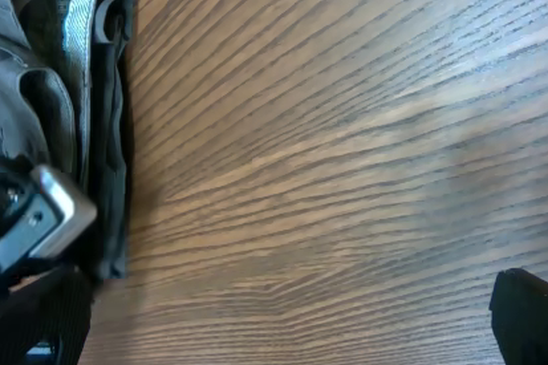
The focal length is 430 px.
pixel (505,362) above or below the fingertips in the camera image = below
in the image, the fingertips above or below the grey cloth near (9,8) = below
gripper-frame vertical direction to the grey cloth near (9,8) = up
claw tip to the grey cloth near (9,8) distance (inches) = 10.3
